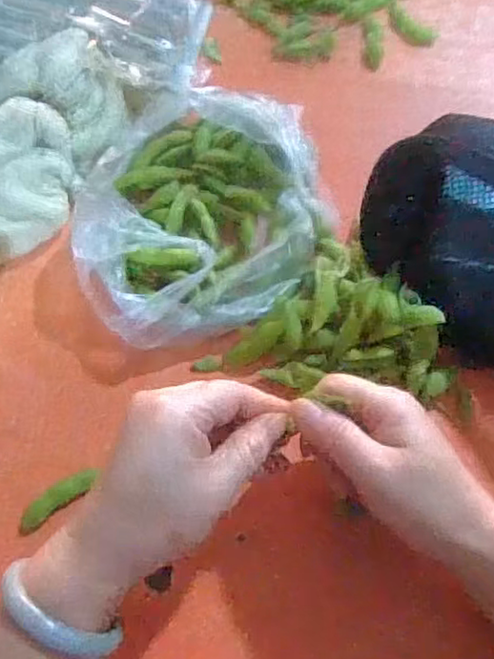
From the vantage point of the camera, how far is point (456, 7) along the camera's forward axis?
598 millimetres

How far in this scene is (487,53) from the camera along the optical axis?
56.9 cm

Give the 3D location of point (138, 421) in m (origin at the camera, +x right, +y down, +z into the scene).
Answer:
(-0.053, 0.045, 0.313)

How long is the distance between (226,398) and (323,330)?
119 millimetres

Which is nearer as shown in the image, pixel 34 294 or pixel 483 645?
pixel 483 645

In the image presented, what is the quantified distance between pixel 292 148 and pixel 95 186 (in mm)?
138

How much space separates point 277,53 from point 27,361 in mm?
344

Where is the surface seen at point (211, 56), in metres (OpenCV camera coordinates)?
(-0.032, -0.241, 0.555)

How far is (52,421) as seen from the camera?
41.7 centimetres

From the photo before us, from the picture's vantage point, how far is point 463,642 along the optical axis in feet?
1.193

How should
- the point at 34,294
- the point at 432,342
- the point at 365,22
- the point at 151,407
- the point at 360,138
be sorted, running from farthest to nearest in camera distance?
the point at 365,22
the point at 360,138
the point at 34,294
the point at 432,342
the point at 151,407

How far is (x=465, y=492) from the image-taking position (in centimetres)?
32.2

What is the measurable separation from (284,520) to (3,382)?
0.679 feet

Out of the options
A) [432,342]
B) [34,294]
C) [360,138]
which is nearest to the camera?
[432,342]

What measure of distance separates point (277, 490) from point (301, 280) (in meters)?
0.143

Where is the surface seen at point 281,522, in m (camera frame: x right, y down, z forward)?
(0.021, 0.115, 0.388)

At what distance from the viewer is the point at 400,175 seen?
0.423 metres

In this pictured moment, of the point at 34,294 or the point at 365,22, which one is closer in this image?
the point at 34,294

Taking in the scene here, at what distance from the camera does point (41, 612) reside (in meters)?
0.298

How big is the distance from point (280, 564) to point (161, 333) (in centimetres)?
16.2

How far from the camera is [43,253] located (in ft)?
1.524

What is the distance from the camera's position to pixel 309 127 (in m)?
0.525
